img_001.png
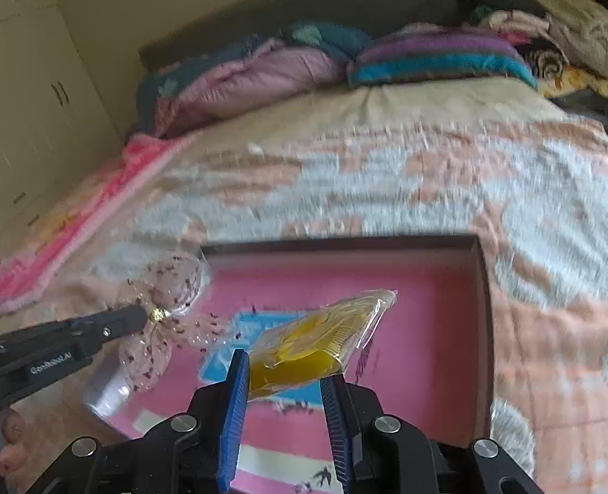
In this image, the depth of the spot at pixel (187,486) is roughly 55 millimeters.
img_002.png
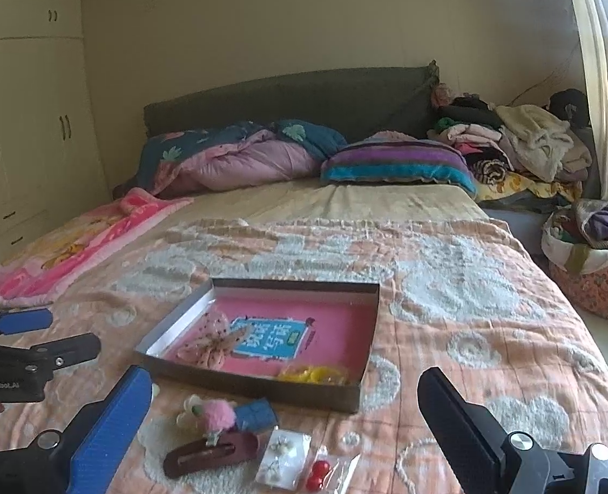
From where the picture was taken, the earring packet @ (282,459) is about 267 millimeters away.
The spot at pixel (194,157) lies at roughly 1436 millimeters from the camera.
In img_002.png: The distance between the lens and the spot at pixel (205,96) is 2227 millimeters.
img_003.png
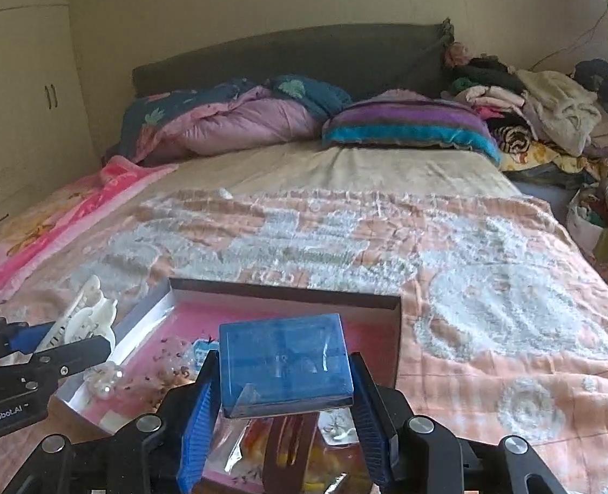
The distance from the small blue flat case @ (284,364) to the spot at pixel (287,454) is 142 millimeters.
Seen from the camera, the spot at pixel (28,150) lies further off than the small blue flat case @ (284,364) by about 1714 millimeters.
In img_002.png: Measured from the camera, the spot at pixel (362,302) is 512 millimeters away.
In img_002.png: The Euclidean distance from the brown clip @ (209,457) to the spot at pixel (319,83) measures 2228 millimeters.
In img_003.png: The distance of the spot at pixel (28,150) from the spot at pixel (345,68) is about 2353 millimeters.
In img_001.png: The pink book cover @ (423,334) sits 232 millimeters from the camera.
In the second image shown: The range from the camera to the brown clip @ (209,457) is 265 millimeters.
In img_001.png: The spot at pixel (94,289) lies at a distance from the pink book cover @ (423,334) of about 459 millimeters.
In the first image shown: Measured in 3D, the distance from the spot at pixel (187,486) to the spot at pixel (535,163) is 521 millimeters.
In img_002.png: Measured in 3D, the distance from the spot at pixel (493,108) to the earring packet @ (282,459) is 2167 millimeters.
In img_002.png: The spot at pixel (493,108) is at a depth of 1701 millimeters.
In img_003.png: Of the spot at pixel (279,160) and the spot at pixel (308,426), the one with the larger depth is the spot at pixel (279,160).
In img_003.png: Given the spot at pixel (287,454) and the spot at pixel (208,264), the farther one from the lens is the spot at pixel (208,264).
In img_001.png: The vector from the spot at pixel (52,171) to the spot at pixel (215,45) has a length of 1531 millimeters.
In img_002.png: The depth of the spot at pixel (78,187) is 2433 millimeters.
